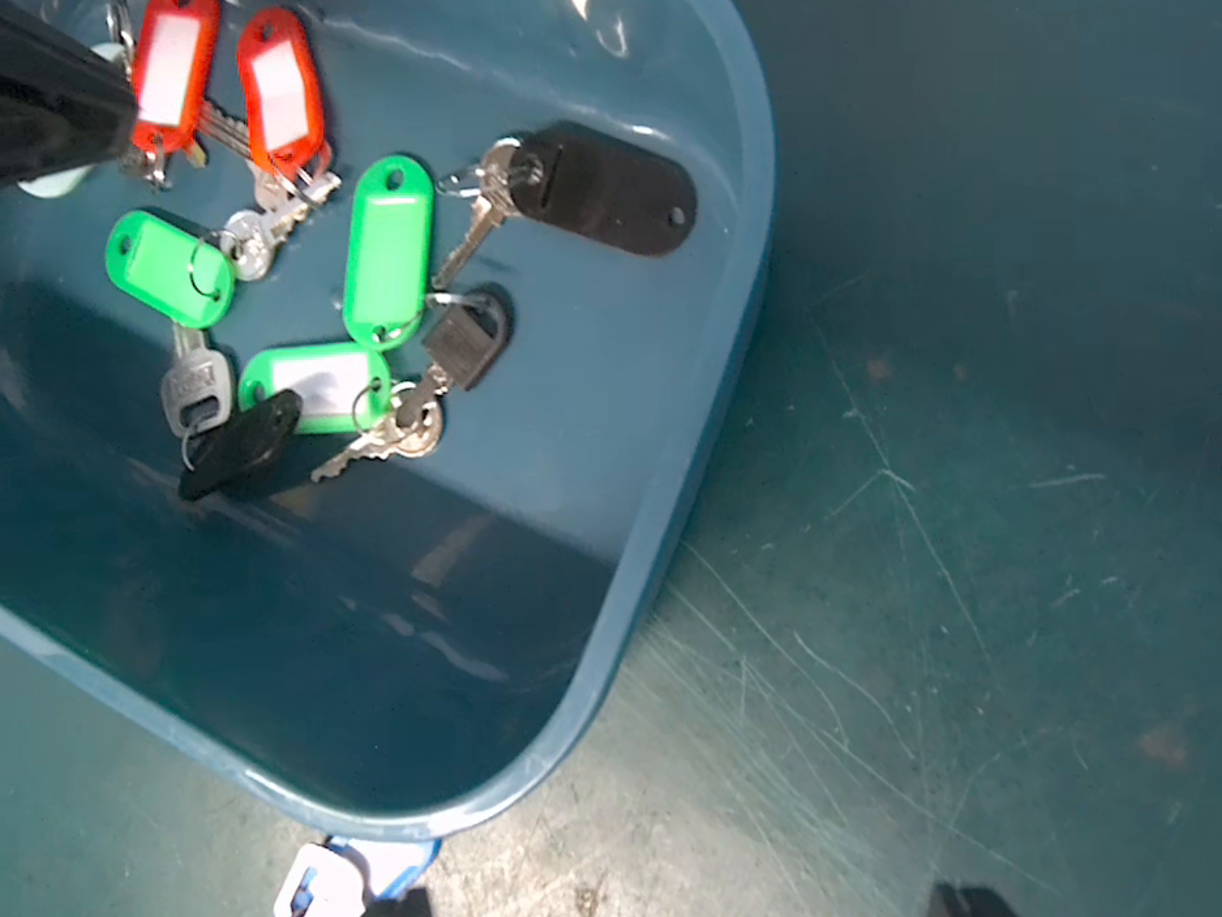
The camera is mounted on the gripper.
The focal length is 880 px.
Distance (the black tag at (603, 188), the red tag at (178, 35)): 13.2 cm
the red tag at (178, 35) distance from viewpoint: 24.5 cm
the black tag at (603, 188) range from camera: 21.9 cm
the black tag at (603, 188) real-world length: 4.9 cm
